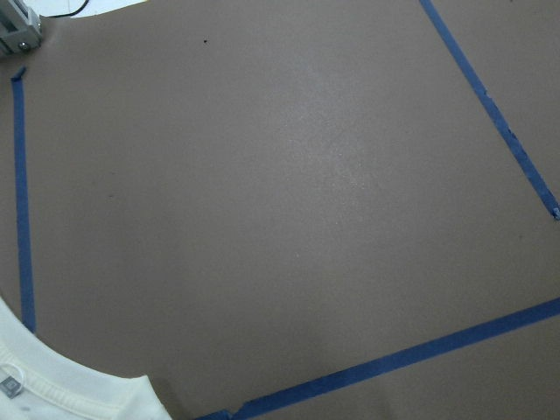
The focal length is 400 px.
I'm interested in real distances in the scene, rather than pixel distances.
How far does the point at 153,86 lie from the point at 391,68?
21.8cm

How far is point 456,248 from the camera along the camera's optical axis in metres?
0.294

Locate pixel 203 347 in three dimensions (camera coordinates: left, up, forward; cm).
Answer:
(5.4, -9.6, 28.0)

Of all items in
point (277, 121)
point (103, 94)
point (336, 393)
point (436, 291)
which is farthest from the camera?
point (103, 94)

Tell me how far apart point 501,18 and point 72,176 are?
412mm

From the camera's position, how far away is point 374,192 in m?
0.316

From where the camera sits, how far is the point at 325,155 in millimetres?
333

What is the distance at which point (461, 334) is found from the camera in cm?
27.1

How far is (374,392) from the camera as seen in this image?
0.261m

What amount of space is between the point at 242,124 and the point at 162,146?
0.072m

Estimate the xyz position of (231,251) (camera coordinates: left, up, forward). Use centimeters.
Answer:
(3.8, -3.3, 30.7)

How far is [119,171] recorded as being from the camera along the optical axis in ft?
1.122

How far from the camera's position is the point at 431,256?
293 mm

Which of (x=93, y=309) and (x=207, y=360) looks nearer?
(x=207, y=360)

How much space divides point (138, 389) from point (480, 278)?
246 mm

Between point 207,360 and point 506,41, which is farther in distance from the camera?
point 506,41

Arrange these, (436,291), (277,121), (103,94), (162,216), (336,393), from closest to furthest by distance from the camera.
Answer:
(336,393)
(436,291)
(162,216)
(277,121)
(103,94)

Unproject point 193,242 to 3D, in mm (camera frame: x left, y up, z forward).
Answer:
(67, -26, 312)

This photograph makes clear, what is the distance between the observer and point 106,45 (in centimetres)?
40.1

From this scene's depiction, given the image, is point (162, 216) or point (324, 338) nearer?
point (324, 338)

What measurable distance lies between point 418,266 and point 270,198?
0.122 meters

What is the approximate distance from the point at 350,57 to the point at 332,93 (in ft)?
0.143

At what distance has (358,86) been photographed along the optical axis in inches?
14.06
